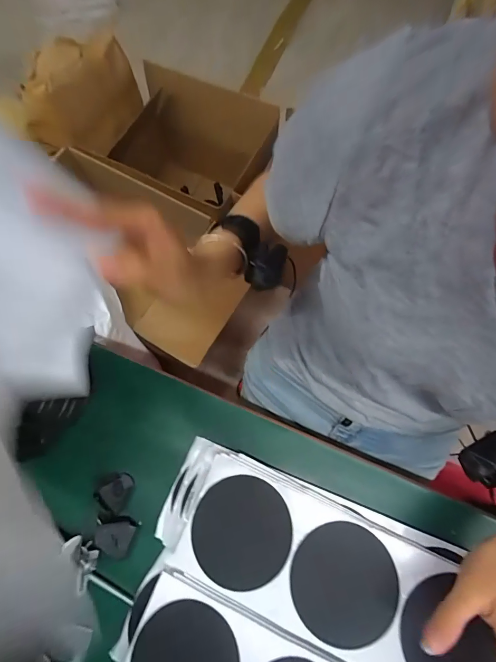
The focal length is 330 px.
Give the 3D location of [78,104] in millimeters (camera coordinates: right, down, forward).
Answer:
(-477, -635, 938)

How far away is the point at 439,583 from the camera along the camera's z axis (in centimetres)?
29.4

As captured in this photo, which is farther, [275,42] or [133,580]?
[275,42]

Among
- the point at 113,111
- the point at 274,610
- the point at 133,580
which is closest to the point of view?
the point at 274,610

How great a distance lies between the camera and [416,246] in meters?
0.215

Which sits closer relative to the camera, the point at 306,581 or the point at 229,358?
the point at 306,581

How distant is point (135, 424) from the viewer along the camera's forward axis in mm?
400

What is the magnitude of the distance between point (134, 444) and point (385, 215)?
1.139 ft

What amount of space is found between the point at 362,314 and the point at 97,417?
312mm

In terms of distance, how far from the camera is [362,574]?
0.305m

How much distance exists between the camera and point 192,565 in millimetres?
315

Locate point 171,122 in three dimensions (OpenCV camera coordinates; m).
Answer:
(-0.224, -0.613, 0.983)

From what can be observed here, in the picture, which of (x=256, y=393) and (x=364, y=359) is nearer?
(x=364, y=359)

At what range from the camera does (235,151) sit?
1085 millimetres

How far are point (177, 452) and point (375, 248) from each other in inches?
12.23

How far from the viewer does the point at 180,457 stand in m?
0.392

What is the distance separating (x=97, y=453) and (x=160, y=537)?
0.364 ft

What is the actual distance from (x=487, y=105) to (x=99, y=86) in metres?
1.087

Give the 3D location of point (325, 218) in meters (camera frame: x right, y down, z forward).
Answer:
(0.057, -0.082, 0.244)

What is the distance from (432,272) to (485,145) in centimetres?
7.5

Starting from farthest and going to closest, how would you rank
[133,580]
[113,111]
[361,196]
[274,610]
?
1. [113,111]
2. [133,580]
3. [274,610]
4. [361,196]

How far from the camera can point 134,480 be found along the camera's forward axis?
37.0 centimetres

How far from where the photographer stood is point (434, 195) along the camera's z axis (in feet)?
0.638
